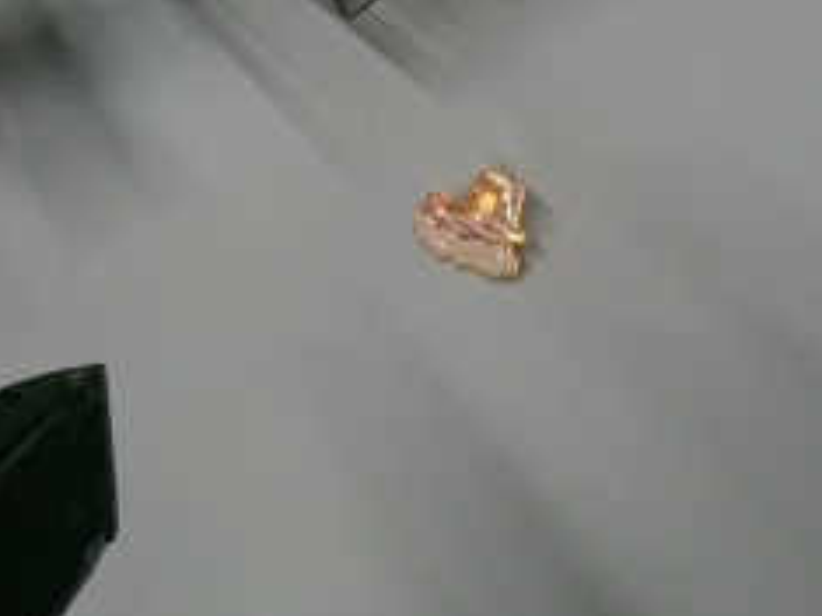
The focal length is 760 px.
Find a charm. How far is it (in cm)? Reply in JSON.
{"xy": [473, 222], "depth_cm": 21.5}
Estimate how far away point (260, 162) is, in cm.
26.5
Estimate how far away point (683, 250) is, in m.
0.20
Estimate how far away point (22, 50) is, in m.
0.35
